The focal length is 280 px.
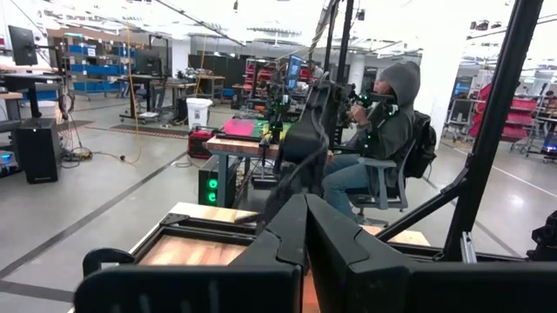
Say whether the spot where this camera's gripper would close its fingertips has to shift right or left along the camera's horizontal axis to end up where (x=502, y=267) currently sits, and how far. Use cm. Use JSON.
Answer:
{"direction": "right", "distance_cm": 1.8}

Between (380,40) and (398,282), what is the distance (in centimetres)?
557.0

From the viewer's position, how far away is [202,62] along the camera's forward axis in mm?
5377

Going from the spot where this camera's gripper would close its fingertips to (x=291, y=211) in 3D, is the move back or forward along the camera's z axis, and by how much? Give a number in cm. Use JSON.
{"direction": "back", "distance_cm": 2.2}

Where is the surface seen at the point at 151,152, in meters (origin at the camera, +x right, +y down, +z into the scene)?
(-1.924, -0.093, 4.208)

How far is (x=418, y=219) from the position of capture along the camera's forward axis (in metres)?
0.66

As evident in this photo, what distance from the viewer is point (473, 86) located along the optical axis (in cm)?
521.7

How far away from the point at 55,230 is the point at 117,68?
418.9cm

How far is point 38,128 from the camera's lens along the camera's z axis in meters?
2.85

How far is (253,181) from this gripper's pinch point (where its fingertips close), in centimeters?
277.1

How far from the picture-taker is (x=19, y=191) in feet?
8.88

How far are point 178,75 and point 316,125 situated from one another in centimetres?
552.4

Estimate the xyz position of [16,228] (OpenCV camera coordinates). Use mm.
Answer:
(-2046, 539, 2160)

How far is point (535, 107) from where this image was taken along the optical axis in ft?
16.36

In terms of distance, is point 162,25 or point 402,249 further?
point 162,25

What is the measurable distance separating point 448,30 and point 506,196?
2.66 meters

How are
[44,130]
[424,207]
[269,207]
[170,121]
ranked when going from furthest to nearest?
[170,121] > [44,130] > [424,207] > [269,207]

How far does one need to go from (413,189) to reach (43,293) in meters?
3.54

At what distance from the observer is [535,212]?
318.3 centimetres

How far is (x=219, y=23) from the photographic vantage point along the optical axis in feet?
16.78

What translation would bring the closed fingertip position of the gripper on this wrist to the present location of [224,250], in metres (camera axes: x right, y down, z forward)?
(-0.148, 0.208, 0.583)

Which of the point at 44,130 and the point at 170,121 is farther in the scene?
the point at 170,121

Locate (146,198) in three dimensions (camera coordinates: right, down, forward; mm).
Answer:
(-1345, 402, 2824)

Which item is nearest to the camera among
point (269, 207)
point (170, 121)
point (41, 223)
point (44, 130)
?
point (269, 207)

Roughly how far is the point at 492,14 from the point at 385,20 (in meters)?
1.68

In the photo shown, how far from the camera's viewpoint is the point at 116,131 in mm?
5065

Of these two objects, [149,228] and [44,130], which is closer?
[149,228]
